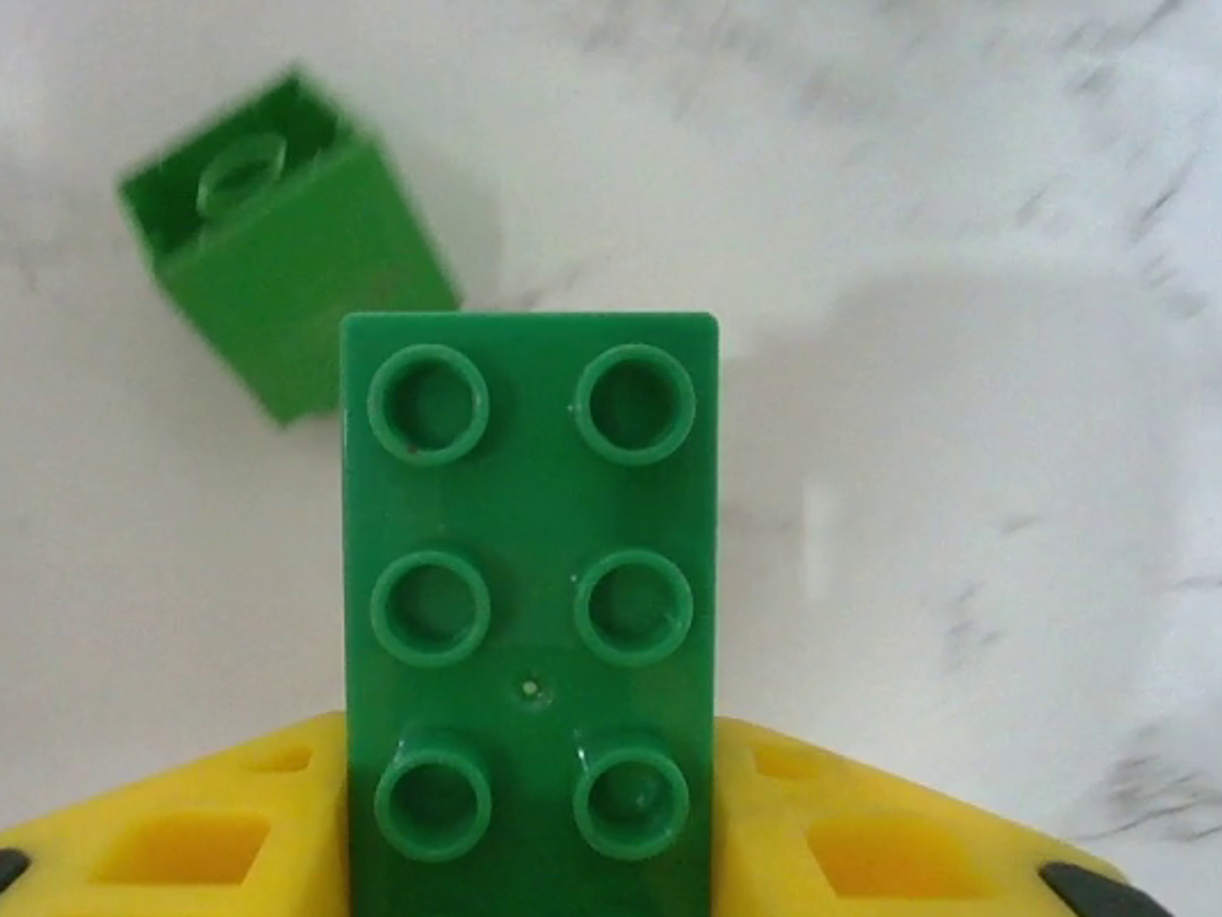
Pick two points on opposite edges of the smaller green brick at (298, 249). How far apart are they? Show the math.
Actual size ≈ 3.0 cm
Edge pixels: (190, 320), (398, 184)
Size in pixels = √((398 - 190)² + (320 - 184)²) = 249 px
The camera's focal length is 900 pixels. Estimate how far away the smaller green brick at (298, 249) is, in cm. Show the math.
Distance = focal length · actual size / size in pixels = 900 · 3.0 / 249 = 10.8 cm
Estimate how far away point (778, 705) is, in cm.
14.1
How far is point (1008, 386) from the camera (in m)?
0.14
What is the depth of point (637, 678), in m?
0.07
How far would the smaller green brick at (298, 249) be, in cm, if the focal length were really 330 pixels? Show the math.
Distance = focal length · actual size / size in pixels = 330 · 3.0 / 249 = 4.0 cm
